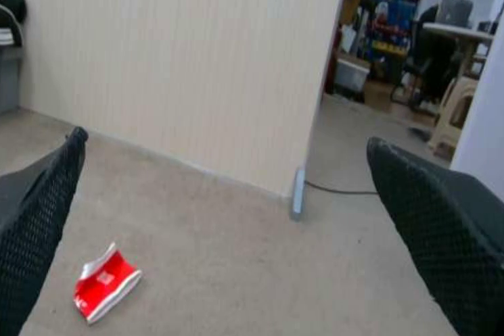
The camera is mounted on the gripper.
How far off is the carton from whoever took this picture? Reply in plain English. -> Close to 70.3 centimeters.
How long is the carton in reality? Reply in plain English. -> 14.1 centimeters end to end.
